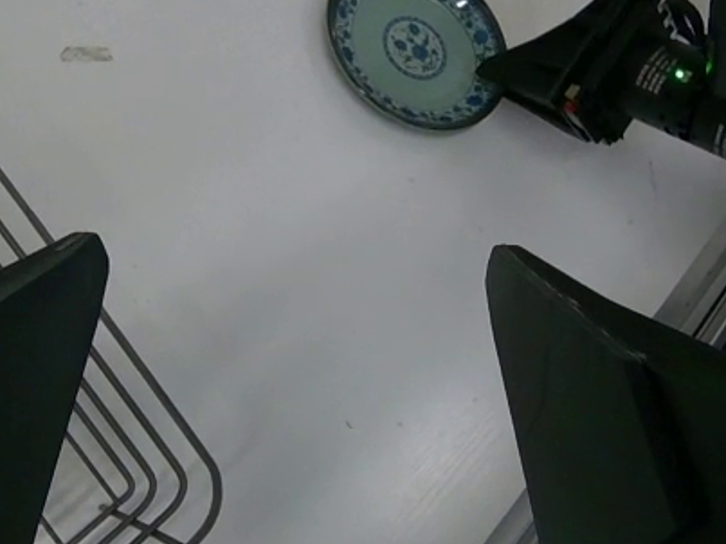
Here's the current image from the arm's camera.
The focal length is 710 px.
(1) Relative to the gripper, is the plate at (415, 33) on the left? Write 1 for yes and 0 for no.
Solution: 0
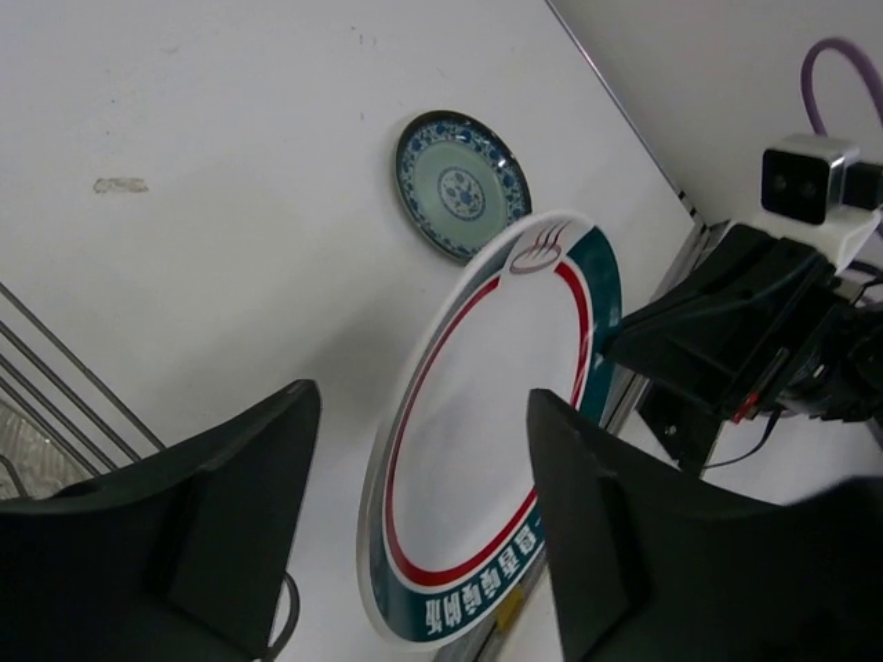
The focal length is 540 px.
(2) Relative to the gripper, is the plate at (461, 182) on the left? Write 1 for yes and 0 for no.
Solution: 0
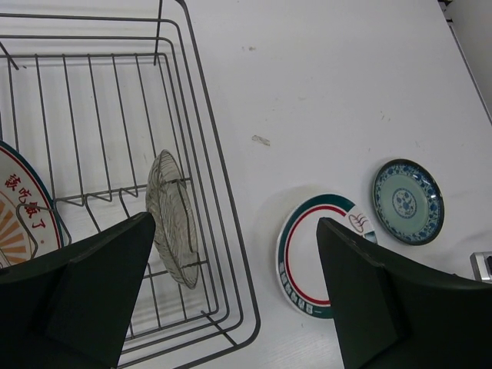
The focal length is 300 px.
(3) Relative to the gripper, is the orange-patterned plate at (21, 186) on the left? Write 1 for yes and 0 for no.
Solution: 1
